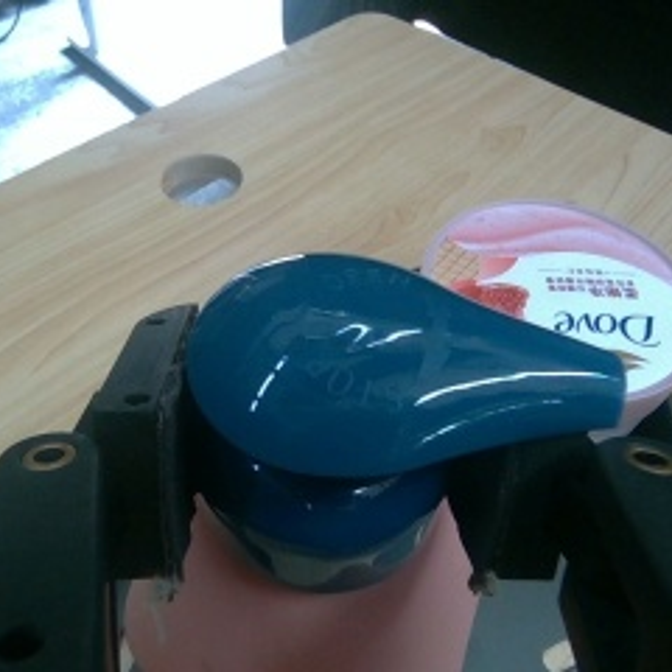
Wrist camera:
Estimate the physical length of the glossy blue teardrop-shaped pump cap seen at 362,376 from the picture. Measure in inches. Just the number.
Answer:
2.2
If you stretched a string from the glossy blue teardrop-shaped pump cap seen at 362,376 straight to the pink-lidded tub seen at 536,259, how long would it be, in inches? Just the number.
Answer:
6.8
Give me the depth of the glossy blue teardrop-shaped pump cap seen at 362,376. Measure in inches. Just the number.
Answer:
3.0
